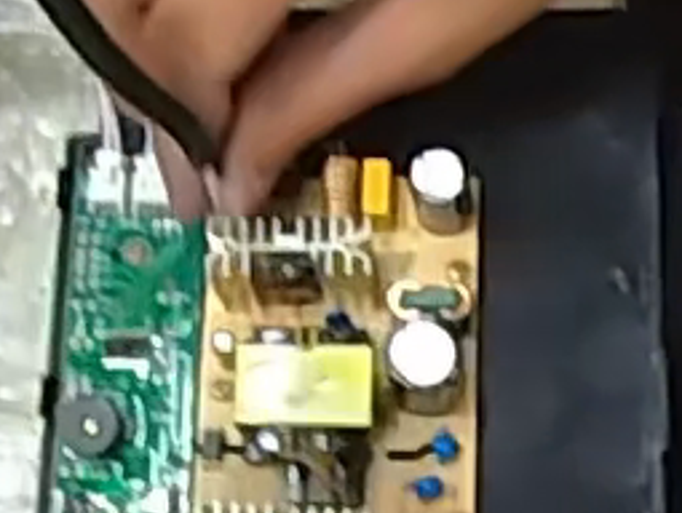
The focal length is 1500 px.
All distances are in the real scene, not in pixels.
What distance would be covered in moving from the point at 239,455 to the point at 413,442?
0.123 feet

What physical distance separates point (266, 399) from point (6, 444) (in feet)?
0.24

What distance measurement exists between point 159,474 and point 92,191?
0.07 metres

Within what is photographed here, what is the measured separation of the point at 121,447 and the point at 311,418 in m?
0.05

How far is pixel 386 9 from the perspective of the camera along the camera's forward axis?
0.29 metres

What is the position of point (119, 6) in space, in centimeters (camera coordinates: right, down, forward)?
(-4.4, -4.9, 29.5)

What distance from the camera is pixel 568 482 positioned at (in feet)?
1.09

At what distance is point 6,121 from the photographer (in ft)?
1.20

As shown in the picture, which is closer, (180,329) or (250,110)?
(250,110)

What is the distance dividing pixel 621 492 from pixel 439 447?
42 mm

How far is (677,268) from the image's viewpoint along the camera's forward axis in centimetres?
55.5

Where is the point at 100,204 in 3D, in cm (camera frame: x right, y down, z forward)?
(-5.4, -1.2, 33.7)

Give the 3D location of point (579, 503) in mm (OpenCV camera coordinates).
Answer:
(52, 54, 329)

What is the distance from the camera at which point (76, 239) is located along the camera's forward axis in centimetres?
34.0

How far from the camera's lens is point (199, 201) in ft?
1.03

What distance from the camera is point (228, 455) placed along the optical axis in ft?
1.06

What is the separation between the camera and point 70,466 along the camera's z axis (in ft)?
1.06

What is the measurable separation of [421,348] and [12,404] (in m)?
0.11

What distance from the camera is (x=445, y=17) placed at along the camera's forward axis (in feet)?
0.97
